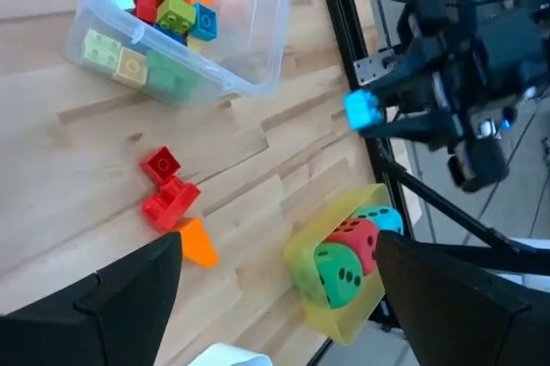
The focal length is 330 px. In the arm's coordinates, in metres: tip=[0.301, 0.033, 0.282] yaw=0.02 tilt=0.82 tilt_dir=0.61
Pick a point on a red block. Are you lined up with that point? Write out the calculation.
Red block: pixel (160, 166)
Spot straight below the gripper: (69, 220)
Offset right in the picture ≈ 0.091 m
Offset up in the picture ≈ 0.061 m
Picture right, in the arm's axes = (cos(yaw), sin(yaw)) = (cos(0.02), sin(0.02)) = (1.000, 0.020)
Picture up, in the arm's axes = (-sin(yaw), cos(yaw)) = (-0.020, 1.000)
Move = offset right * picture right + offset up * picture up = 0.091 * (1.000, 0.020) + 0.061 * (-0.020, 1.000) = (0.090, 0.063) m
Goal = tip + move = (0.301, 0.033) + (0.090, 0.063) = (0.391, 0.096) m
Distance to move = sqrt(0.090^2 + 0.063^2) = 0.110 m
Lined up (within 0.02 m)? 0.110 >= 0.02, so no
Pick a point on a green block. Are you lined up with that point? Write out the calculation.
Green block: pixel (178, 24)
Spot straight below the gripper: (69, 220)
Offset right in the picture ≈ 0.091 m
Offset up in the picture ≈ 0.216 m
Picture right, in the arm's axes = (cos(yaw), sin(yaw)) = (cos(0.02), sin(0.02)) = (1.000, 0.020)
Picture up, in the arm's axes = (-sin(yaw), cos(yaw)) = (-0.020, 1.000)
Move = offset right * picture right + offset up * picture up = 0.091 * (1.000, 0.020) + 0.216 * (-0.020, 1.000) = (0.087, 0.218) m
Goal = tip + move = (0.301, 0.033) + (0.087, 0.218) = (0.388, 0.251) m
Distance to move = sqrt(0.087^2 + 0.218^2) = 0.235 m
Lined up (within 0.02 m)? 0.235 >= 0.02, so no
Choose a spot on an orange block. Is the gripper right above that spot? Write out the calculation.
Orange block: pixel (199, 250)
Spot straight below the gripper: (69, 220)
Offset right in the picture ≈ 0.135 m
Offset up in the picture ≈ -0.039 m
Picture right, in the arm's axes = (cos(yaw), sin(yaw)) = (cos(0.02), sin(0.02)) = (1.000, 0.020)
Picture up, in the arm's axes = (-sin(yaw), cos(yaw)) = (-0.020, 1.000)
Move = offset right * picture right + offset up * picture up = 0.135 * (1.000, 0.020) + (-0.039) * (-0.020, 1.000) = (0.136, -0.036) m
Goal = tip + move = (0.301, 0.033) + (0.136, -0.036) = (0.437, -0.003) m
Distance to move = sqrt(0.136^2 + (-0.036)^2) = 0.141 m
Lined up (within 0.02 m)? 0.141 >= 0.02, so no
